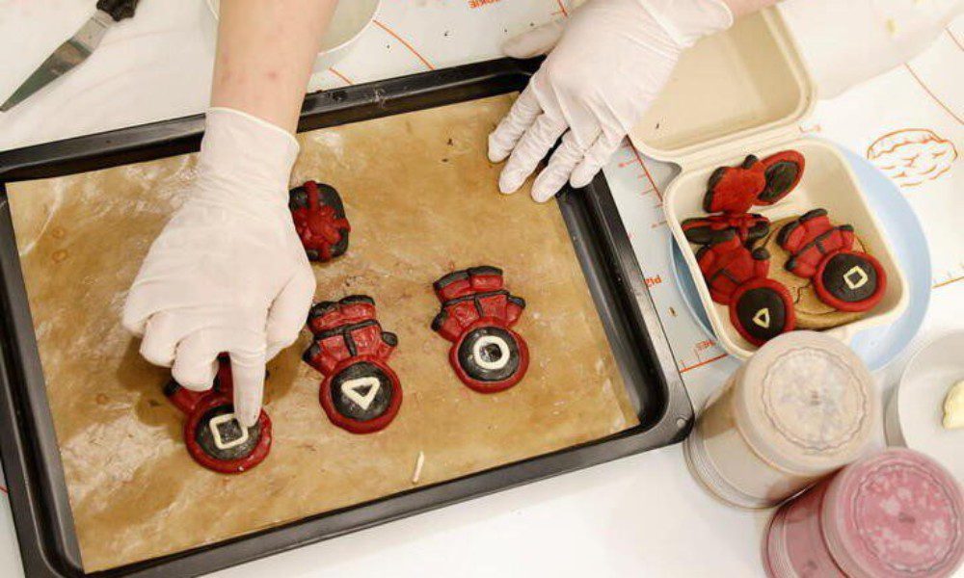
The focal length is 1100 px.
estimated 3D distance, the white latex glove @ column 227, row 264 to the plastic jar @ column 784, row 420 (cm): 34.3
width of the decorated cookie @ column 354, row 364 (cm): 5.3
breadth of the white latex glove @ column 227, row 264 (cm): 10.1
